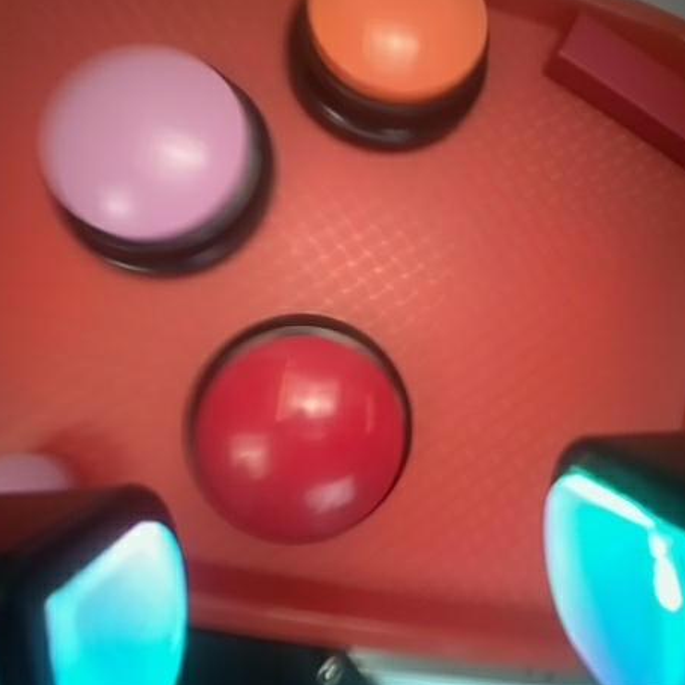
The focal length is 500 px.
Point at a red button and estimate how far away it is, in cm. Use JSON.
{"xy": [301, 412], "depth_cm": 16.9}
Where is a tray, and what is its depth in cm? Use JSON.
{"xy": [549, 278], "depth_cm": 22.4}
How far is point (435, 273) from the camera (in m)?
0.22
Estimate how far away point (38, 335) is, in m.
0.19
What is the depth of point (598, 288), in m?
0.23
